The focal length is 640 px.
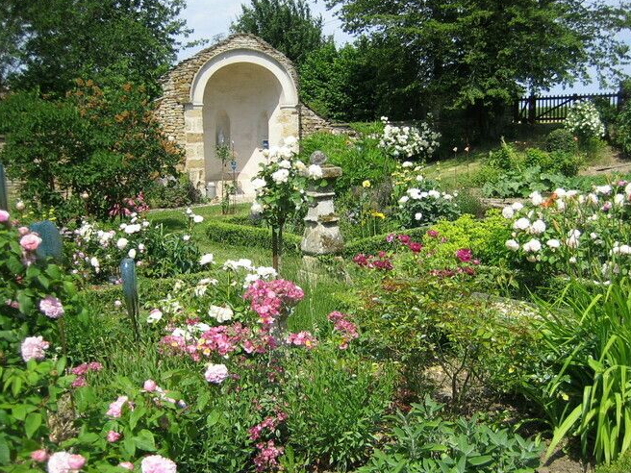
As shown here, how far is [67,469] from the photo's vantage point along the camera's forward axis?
185cm

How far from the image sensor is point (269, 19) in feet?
92.7

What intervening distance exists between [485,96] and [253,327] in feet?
54.4

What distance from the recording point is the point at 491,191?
35.3ft

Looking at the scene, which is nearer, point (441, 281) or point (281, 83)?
point (441, 281)

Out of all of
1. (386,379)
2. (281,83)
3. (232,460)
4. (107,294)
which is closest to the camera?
(232,460)

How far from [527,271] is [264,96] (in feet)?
41.2

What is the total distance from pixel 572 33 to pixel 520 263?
14.7 meters

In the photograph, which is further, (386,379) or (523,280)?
(523,280)

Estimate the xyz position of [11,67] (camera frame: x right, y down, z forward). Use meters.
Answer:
(-8.75, -4.85, 18.29)

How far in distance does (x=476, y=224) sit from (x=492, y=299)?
3391 millimetres

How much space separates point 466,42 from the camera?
18555 millimetres

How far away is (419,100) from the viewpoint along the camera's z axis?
20878mm

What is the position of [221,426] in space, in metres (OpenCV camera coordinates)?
(-0.43, 0.88, 2.94)

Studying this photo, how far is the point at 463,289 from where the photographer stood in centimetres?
364

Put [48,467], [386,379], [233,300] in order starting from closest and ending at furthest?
[48,467] < [386,379] < [233,300]

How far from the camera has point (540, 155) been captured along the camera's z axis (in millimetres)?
12580

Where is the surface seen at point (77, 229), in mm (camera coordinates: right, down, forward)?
(-2921, -88, 7798)

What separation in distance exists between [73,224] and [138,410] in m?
6.91

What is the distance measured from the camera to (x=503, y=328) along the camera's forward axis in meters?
3.43

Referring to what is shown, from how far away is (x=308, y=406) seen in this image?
325cm

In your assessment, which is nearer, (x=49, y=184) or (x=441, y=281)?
(x=441, y=281)

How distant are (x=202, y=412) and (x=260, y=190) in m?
3.21
